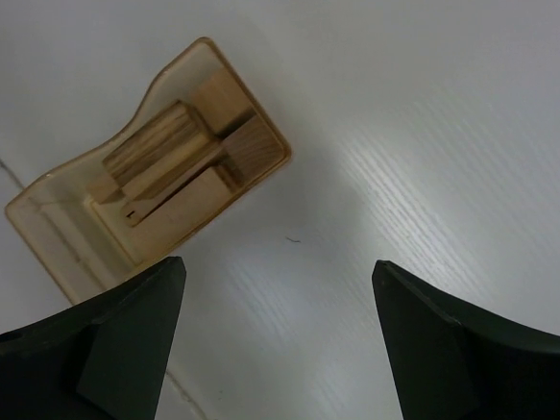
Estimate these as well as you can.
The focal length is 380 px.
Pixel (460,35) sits 0.24 m from the camera.
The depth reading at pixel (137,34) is 0.26 m.
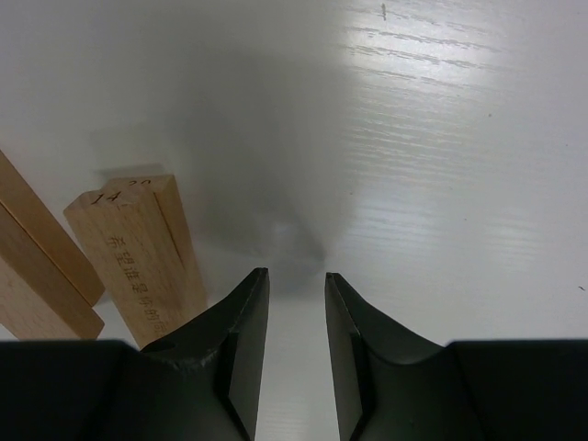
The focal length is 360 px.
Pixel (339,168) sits 0.14 m from the camera.
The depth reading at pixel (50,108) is 0.12 m.
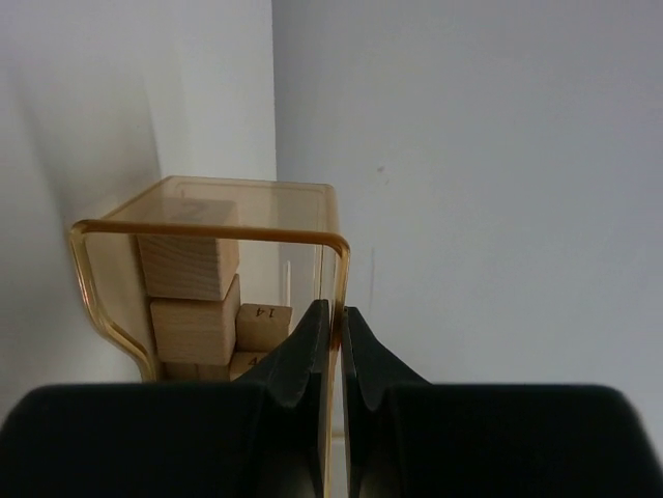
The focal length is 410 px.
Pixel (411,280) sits 0.70 m from the camera.
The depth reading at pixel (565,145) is 0.55 m.
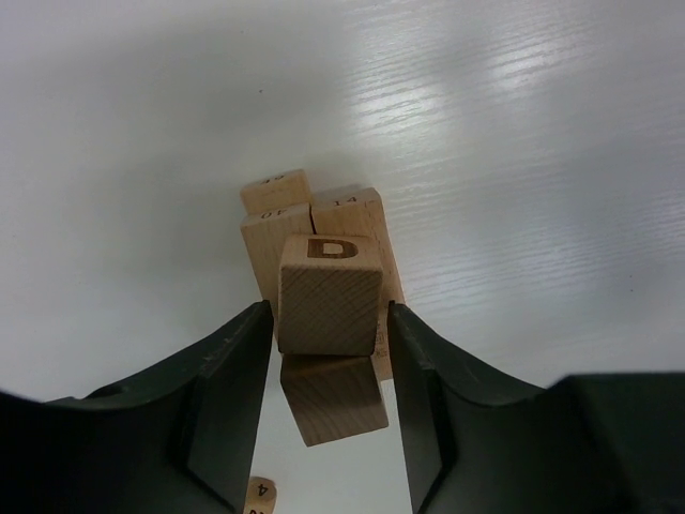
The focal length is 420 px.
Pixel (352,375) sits 0.13 m from the camera.
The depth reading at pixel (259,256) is 0.15 m.
